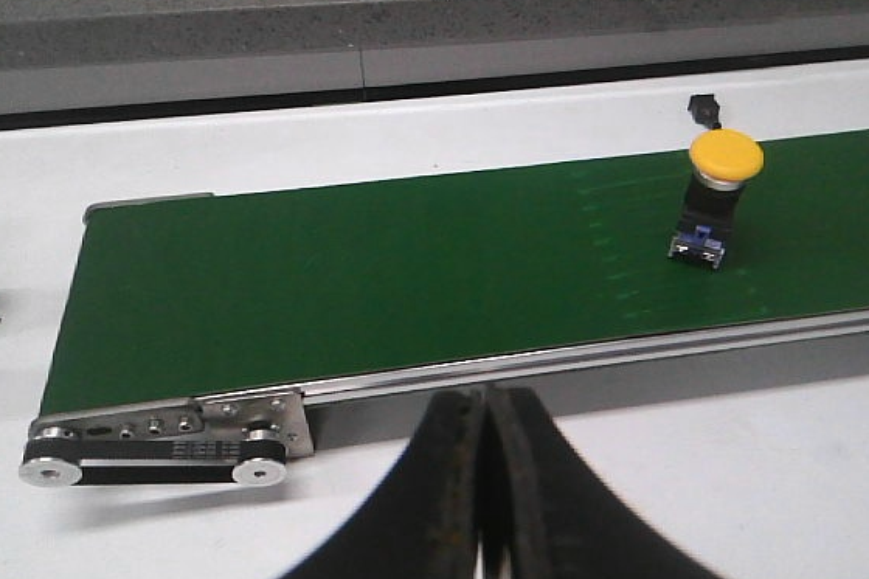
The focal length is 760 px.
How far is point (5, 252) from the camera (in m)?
0.541
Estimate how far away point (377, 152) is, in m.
0.615
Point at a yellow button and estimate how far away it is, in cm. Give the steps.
Location: (723, 152)
Edge pixels: (689, 155), (762, 155)
Size in the image = 762 - 689 = 73 px
True size ~ 3.7 cm
Distance = focal length * true size / size in the image = 760 * 3.7 / 73 = 38.5 cm
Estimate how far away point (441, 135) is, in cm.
63.1
